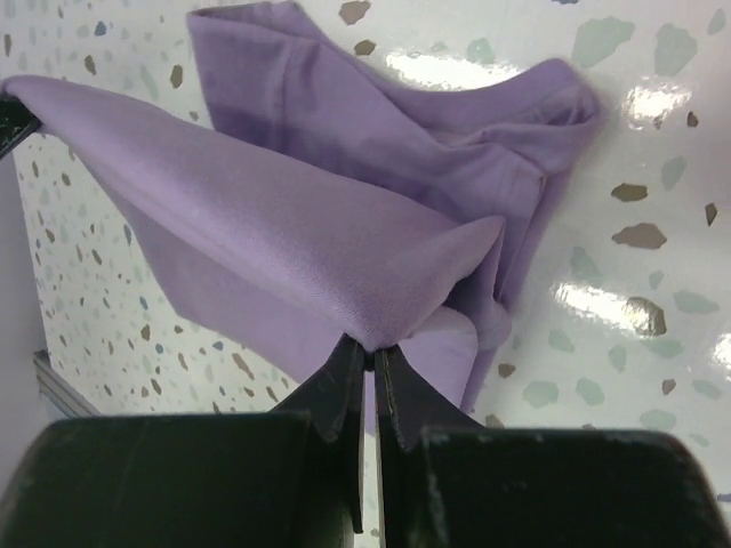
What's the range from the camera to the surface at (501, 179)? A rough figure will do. Around 0.21 meters.
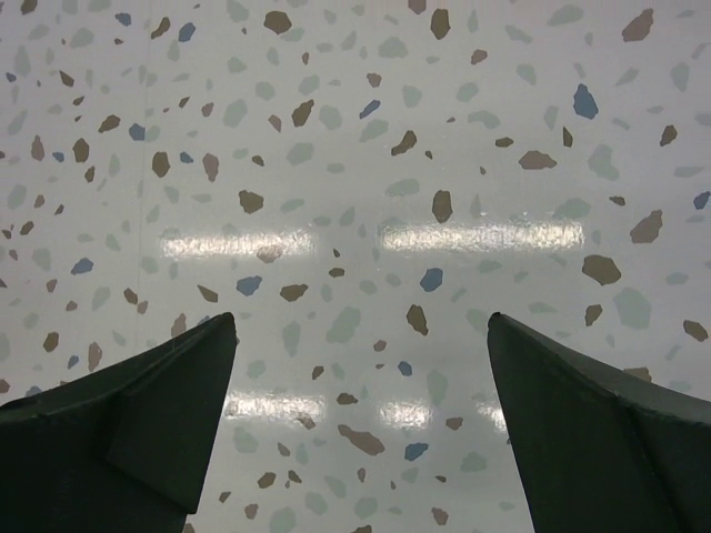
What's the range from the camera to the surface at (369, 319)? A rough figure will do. Around 0.27 meters.
